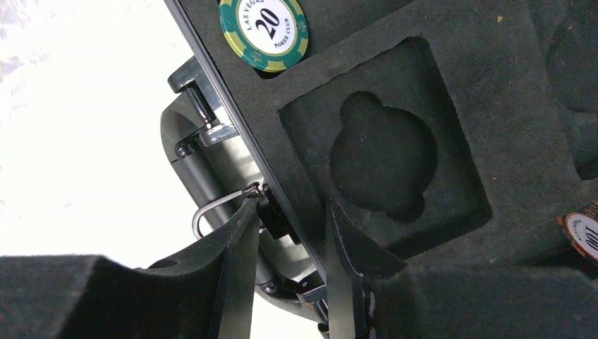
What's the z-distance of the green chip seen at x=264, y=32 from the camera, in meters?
0.119
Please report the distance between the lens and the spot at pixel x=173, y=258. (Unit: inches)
3.1
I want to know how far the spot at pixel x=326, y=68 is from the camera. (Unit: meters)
0.124
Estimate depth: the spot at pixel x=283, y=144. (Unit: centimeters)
12.9
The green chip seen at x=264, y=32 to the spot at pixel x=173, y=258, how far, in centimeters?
8.8
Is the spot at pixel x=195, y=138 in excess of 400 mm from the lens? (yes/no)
no
